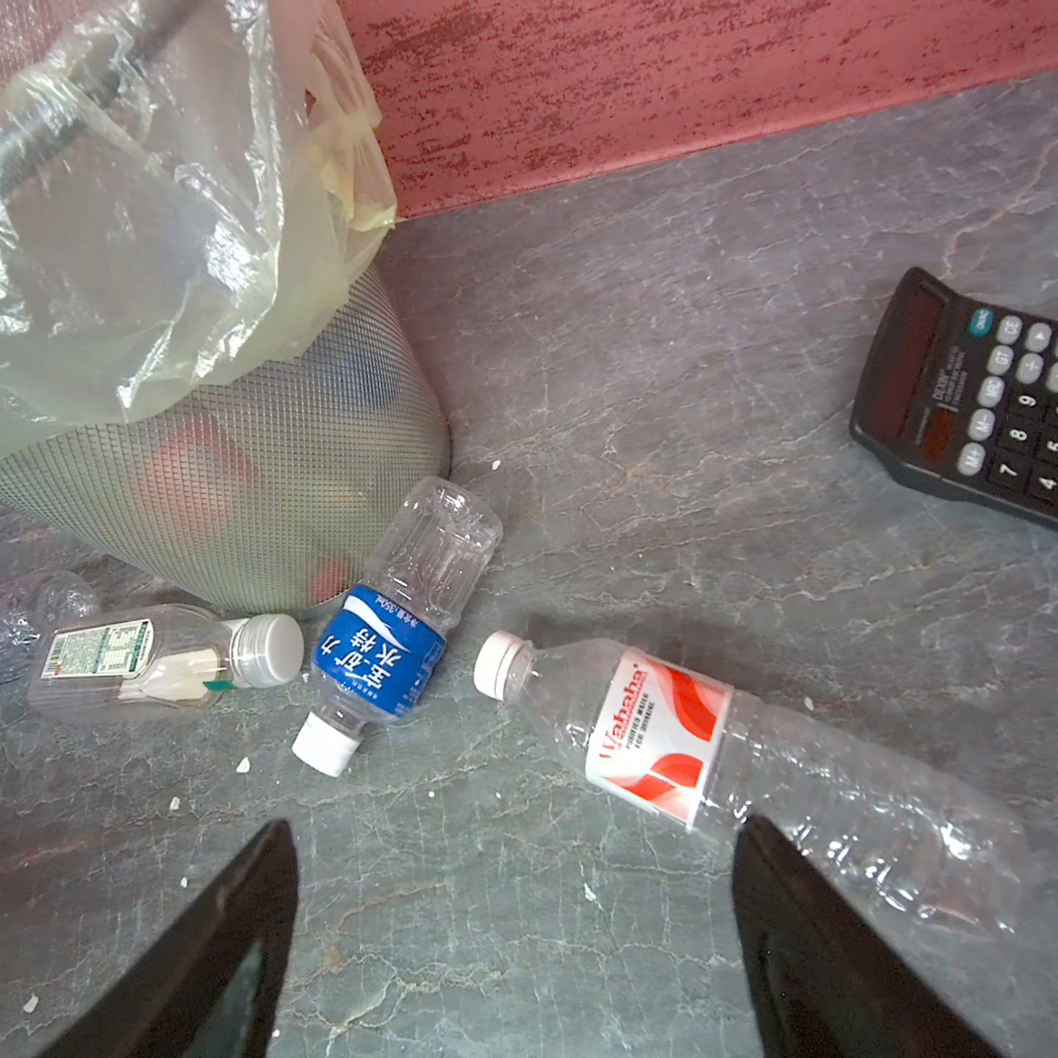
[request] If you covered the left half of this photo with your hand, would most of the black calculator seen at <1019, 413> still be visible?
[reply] yes
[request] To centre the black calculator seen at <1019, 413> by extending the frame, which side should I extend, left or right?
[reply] right
